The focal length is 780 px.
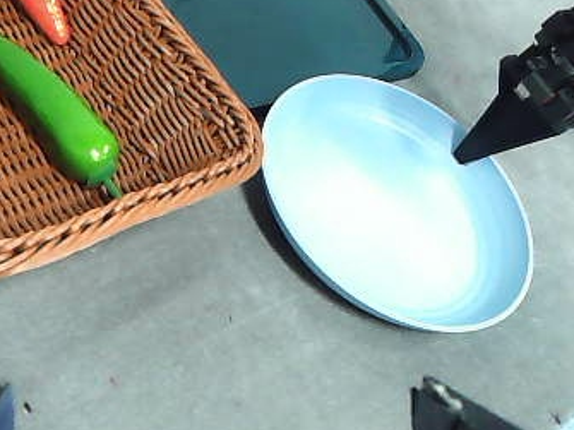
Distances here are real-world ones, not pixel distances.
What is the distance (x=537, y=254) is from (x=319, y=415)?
244 millimetres

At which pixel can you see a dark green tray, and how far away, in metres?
[273,2], 0.604 metres

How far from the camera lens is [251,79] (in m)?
0.543

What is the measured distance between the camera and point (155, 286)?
0.412 m

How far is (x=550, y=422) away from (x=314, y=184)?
205mm

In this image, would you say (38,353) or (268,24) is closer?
(38,353)

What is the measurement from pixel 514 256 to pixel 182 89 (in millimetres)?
245

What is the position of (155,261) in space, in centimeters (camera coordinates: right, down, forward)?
(-7.2, 2.5, 42.1)

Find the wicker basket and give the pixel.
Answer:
(170, 172)

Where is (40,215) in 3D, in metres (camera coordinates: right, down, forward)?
(-0.125, 0.000, 0.387)

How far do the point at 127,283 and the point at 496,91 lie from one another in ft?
1.319

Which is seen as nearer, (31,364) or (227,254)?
(31,364)

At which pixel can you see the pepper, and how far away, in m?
[7,81], 0.401 m

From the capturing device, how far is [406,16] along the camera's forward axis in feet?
2.245

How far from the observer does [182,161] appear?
43.6 cm

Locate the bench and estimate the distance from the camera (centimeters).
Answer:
[134, 353], 38.3 centimeters

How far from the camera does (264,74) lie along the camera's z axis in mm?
552

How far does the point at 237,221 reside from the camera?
46.4 cm

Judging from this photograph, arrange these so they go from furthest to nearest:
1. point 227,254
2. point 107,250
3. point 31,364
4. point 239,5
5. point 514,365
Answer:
point 239,5, point 514,365, point 227,254, point 107,250, point 31,364

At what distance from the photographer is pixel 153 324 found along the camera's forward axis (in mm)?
398

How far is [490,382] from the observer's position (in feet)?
1.589
